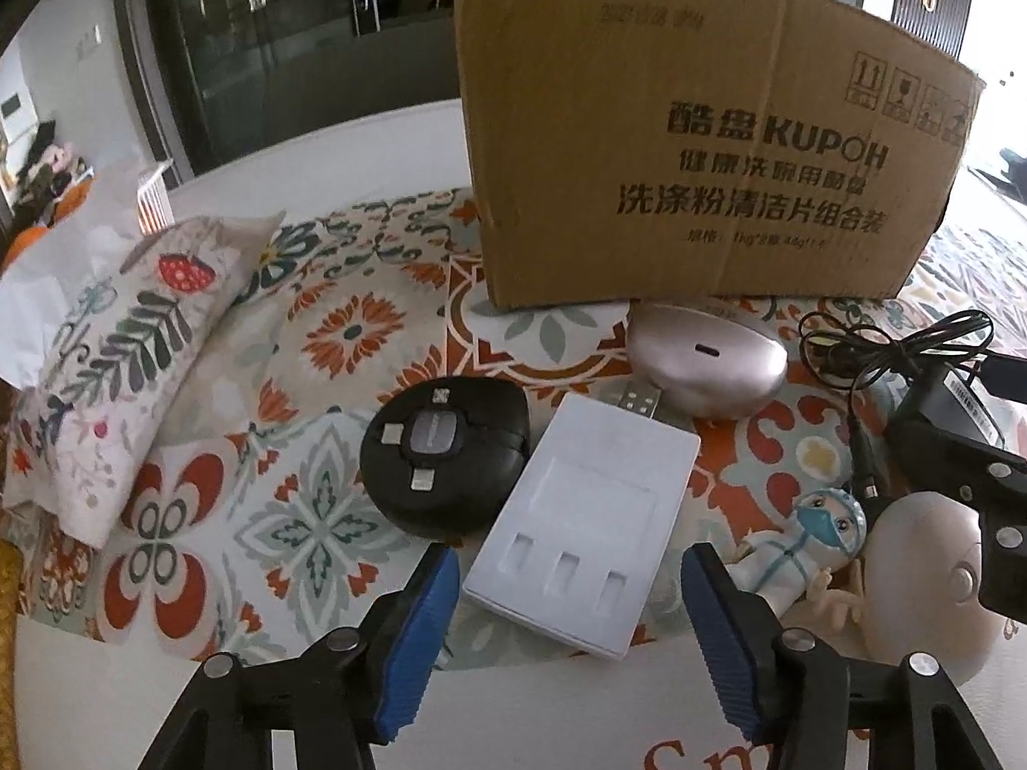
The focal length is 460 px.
Does the white battery charger @ (x=568, y=559) measure under 4 inches across? True or false? Answer: true
Along the horizontal axis of the image, is the patterned cloth @ (x=250, y=542) left or right of the white battery charger @ (x=568, y=559)? Answer: left
When the patterned cloth @ (x=250, y=542) is moved to the cardboard box @ (x=676, y=127), is the motion up or down in the image? Answer: up
